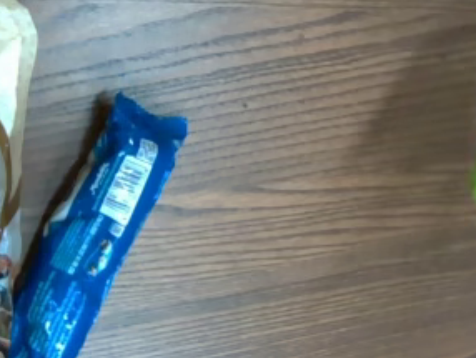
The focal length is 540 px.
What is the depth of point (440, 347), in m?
0.44
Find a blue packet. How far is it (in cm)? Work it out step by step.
Location: (94, 225)
Opposite edges: (44, 236), (115, 273)
Span in the image = √((115 − 44)² + (273 − 236)²) = 80 px
Real span ≈ 4.4 cm
Depth = focal length × real span ÷ span in the image = 540 × 4.4 ÷ 80 = 29.7 cm
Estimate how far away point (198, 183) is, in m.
0.35
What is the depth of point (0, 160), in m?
0.26
